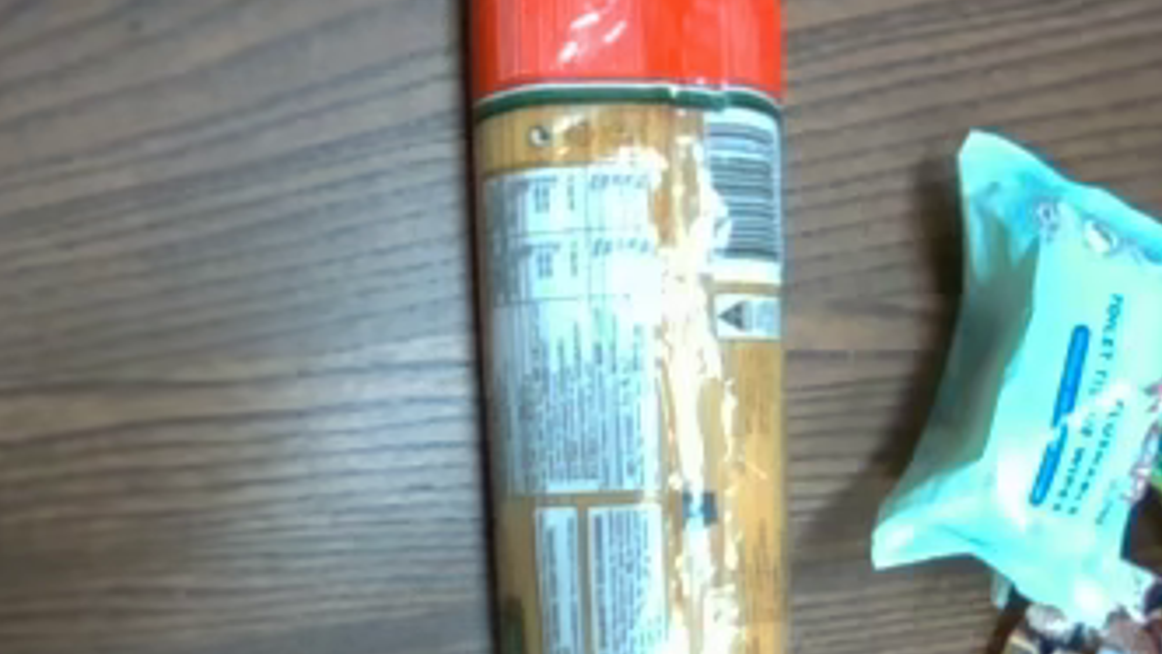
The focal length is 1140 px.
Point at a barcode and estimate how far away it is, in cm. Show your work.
Location: (743, 138)
Opposite edges: (743, 117), (743, 257)
Size in the image = 257 − 117 = 140 px
True size ≈ 3.6 cm
Depth = focal length × true size / size in the image = 1140 × 3.6 / 140 = 29.3 cm
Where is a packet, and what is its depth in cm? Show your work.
Location: (1016, 494)
Opposite edges: (1002, 575), (1096, 191)
Size in the image = √((1096 − 1002)² + (575 − 191)²) = 395 px
True size ≈ 11.1 cm
Depth = focal length × true size / size in the image = 1140 × 11.1 / 395 = 32.0 cm
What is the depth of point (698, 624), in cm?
27.8
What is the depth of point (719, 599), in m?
0.280
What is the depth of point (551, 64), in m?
0.279
